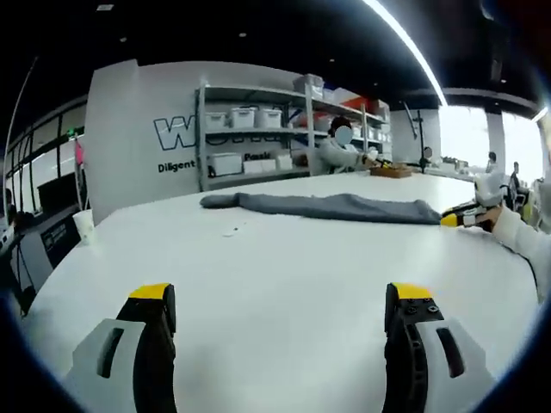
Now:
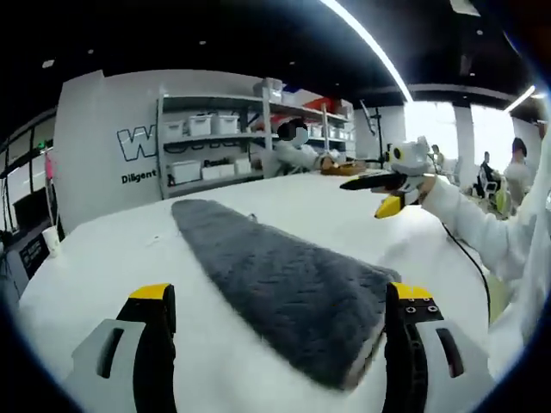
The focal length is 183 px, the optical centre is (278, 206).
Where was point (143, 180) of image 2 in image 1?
[181, 170]
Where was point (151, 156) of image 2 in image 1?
[190, 146]
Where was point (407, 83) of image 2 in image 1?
[442, 86]
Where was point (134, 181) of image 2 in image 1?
[171, 171]
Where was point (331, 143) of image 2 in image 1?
[369, 144]
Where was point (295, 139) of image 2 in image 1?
[338, 138]
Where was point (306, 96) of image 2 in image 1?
[345, 95]
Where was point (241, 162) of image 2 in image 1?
[282, 157]
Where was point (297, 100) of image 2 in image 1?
[337, 98]
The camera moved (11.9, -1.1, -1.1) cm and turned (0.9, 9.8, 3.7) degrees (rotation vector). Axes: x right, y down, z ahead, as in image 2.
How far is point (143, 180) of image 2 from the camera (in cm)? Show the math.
Same point in image 1: (181, 170)
Lens distortion: too large to triangulate
Estimated depth: about 197.2 cm
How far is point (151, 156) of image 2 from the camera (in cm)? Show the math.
Same point in image 1: (190, 146)
Lens distortion: too large to triangulate
Estimated depth: about 200.1 cm
